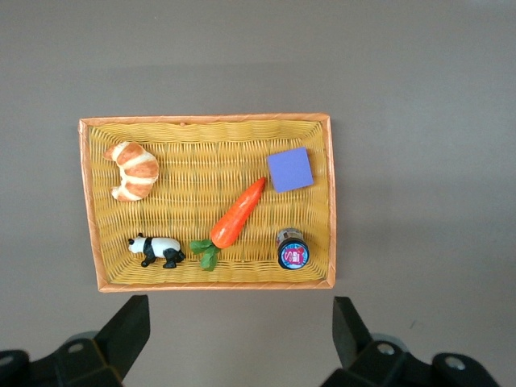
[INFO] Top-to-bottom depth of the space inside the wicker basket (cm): 6
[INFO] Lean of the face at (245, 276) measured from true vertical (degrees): 15
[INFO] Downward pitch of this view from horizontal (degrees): 84
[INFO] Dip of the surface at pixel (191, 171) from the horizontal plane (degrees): 2
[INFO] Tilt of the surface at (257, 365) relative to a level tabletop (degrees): 0
